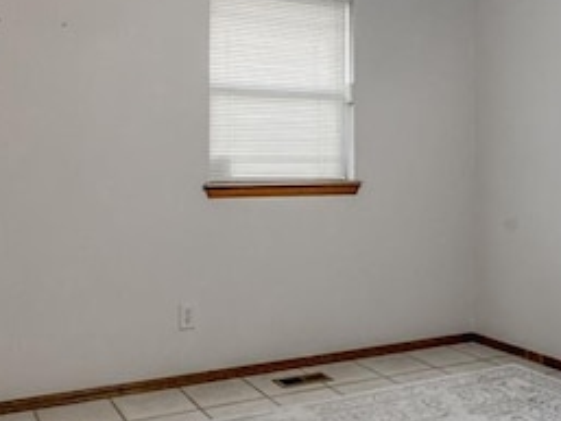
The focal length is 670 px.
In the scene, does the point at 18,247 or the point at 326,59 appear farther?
the point at 326,59

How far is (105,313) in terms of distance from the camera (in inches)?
124

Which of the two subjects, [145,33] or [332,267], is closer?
[145,33]

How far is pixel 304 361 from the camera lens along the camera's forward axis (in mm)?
3674

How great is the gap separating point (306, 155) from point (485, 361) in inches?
59.1

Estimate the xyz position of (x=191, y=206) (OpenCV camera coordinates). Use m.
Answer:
(-0.44, -0.03, 3.32)

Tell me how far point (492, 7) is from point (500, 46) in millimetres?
256

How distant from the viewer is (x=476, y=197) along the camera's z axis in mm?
4182

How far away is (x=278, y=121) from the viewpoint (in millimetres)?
3594

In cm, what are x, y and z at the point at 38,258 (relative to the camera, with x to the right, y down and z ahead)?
(-107, 20, 300)

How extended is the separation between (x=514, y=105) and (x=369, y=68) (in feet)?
2.85

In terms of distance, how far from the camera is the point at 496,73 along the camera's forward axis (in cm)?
398

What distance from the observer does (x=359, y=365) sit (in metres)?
3.73

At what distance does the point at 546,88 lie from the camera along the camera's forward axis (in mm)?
3674

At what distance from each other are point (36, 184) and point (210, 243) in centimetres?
89

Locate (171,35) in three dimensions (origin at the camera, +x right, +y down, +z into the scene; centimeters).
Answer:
(-53, -85, 320)

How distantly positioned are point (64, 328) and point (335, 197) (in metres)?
1.55

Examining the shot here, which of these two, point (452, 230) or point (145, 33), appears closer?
point (145, 33)

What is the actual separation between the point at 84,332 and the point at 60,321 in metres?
0.12

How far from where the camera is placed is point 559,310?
3669 mm

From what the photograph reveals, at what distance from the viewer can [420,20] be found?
3.94m
